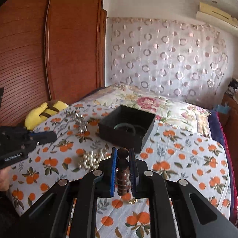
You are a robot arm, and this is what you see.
[INFO] farther target (the dark wooden beads @ (123, 172), the silver hairpin @ (79, 120)): the silver hairpin
[INFO] camera-to-black box @ (127, 128) distance: 350 mm
[INFO] range to the spot at pixel (146, 52): 1786 mm
[INFO] measured depth of the spot at pixel (52, 88): 849 mm
